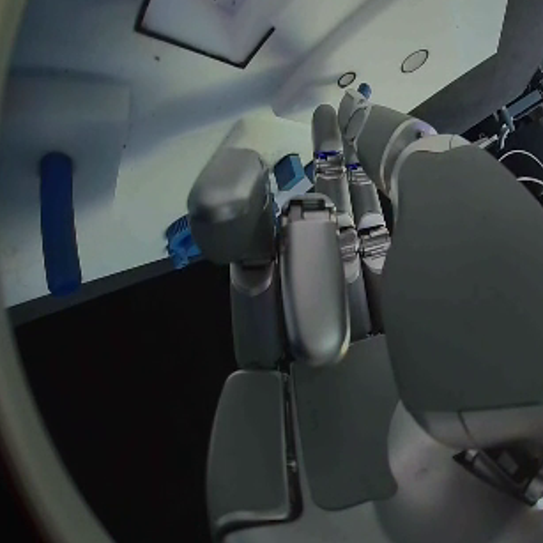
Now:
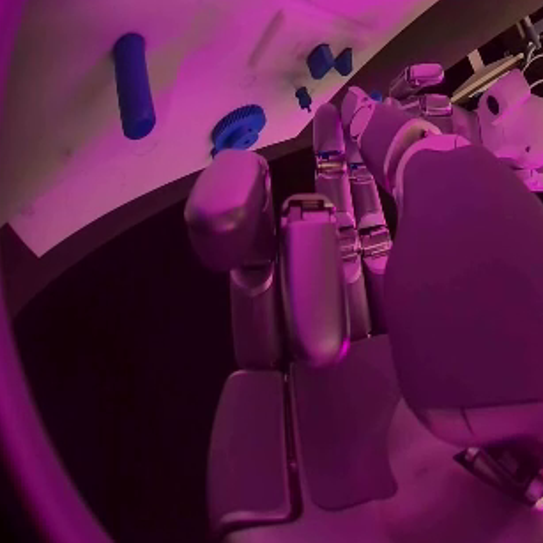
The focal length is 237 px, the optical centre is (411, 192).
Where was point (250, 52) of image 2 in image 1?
[206, 160]
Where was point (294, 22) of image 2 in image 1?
[257, 132]
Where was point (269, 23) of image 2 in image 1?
[227, 134]
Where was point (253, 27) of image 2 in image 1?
[209, 137]
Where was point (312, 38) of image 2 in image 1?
[278, 148]
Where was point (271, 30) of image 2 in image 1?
[230, 141]
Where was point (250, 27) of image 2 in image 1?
[204, 137]
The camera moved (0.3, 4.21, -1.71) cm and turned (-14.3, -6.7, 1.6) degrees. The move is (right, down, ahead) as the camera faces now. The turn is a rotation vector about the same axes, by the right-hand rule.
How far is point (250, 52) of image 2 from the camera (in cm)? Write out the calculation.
Match in image 1: (206, 160)
Lens distortion: too large to triangulate
Depth ≈ 14.6 cm
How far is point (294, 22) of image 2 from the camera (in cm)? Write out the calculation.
Match in image 1: (257, 132)
Lens distortion: too large to triangulate
Depth ≈ 15.0 cm
